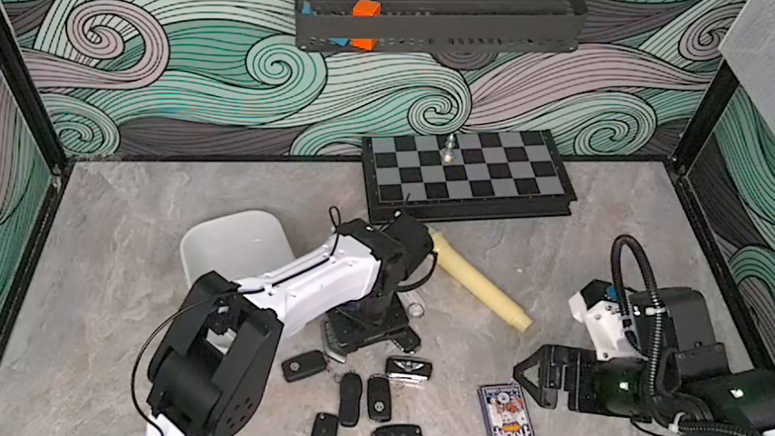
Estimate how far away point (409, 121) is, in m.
1.225
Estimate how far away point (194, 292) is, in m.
0.590
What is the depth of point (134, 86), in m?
1.156
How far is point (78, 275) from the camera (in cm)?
107.4
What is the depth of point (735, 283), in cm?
111.7
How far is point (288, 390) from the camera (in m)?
0.943
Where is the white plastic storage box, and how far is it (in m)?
(252, 242), 1.080 m
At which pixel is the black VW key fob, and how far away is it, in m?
(313, 363), 0.959 m
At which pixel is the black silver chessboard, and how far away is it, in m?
(427, 176), 1.165 m
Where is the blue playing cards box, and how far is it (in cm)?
(504, 406), 90.3 cm
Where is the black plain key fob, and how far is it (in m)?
(351, 383), 0.936 m
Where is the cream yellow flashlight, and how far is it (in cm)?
(447, 254), 105.7 cm
